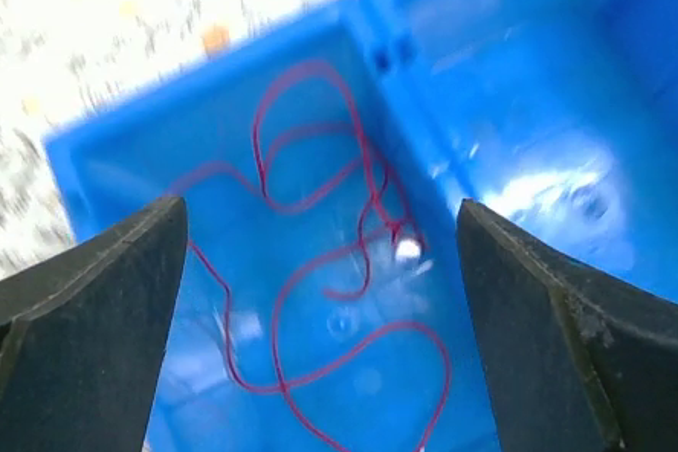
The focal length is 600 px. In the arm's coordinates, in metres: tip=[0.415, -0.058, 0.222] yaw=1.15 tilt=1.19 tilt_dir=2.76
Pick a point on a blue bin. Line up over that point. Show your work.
Blue bin: pixel (602, 67)
Spot straight below the gripper: (358, 278)
Gap right in the picture ≈ 0.145 m
Gap up in the picture ≈ 0.120 m
Picture right, in the arm's axes = (cos(yaw), sin(yaw)) = (cos(1.15), sin(1.15)) = (0.408, 0.913)
Picture up, in the arm's axes = (-sin(yaw), cos(yaw)) = (-0.913, 0.408)
Move = gap right × picture right + gap up × picture up = 0.145 × (0.408, 0.913) + 0.120 × (-0.913, 0.408) = (-0.050, 0.181) m
Goal = tip + move = (0.415, -0.058) + (-0.050, 0.181) = (0.365, 0.123) m
Distance to move = √((-0.050)² + 0.181²) = 0.188 m
Already lined up (within 0.02 m)? 0.188 ≥ 0.02, so no
